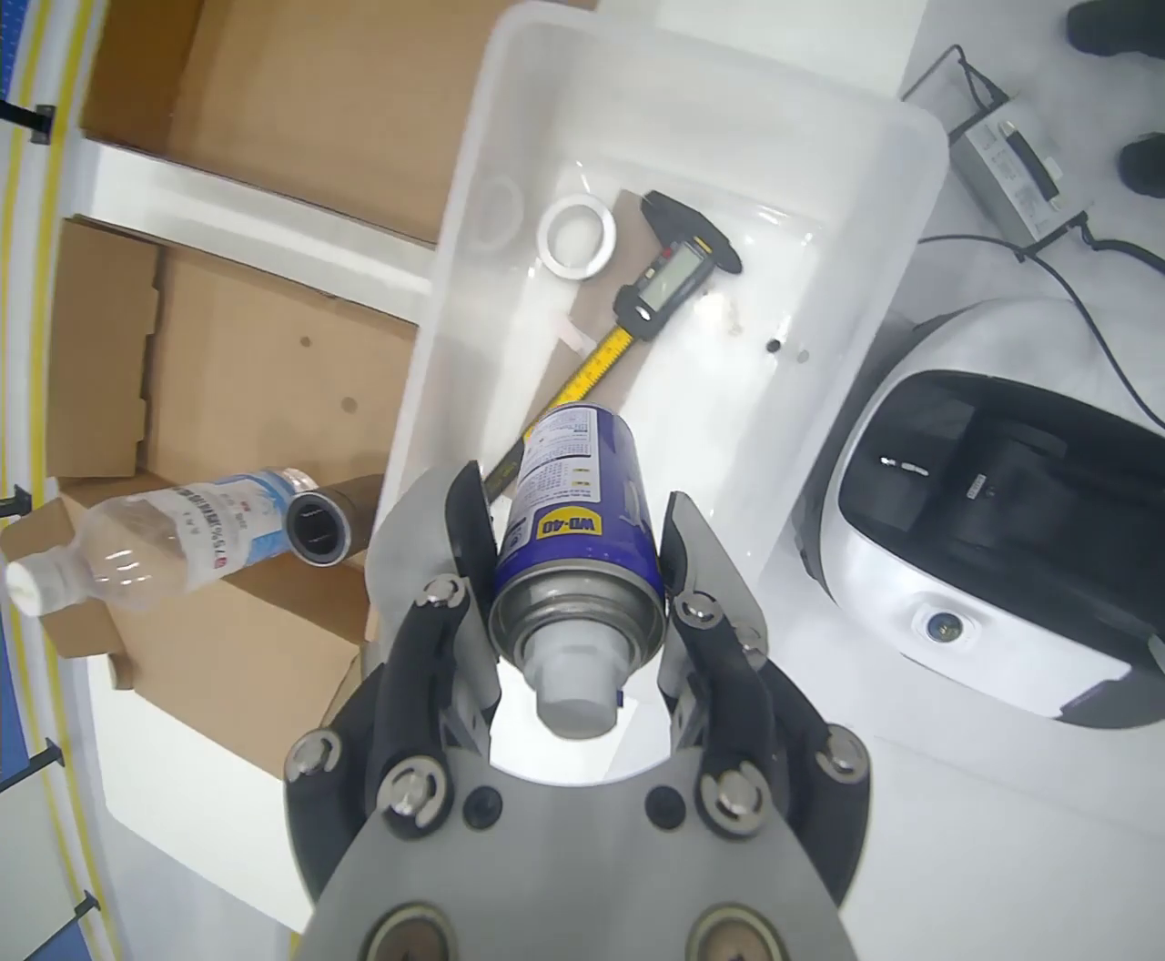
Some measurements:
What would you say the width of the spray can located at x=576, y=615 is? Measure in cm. 4.1
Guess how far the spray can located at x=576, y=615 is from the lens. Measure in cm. 10.0
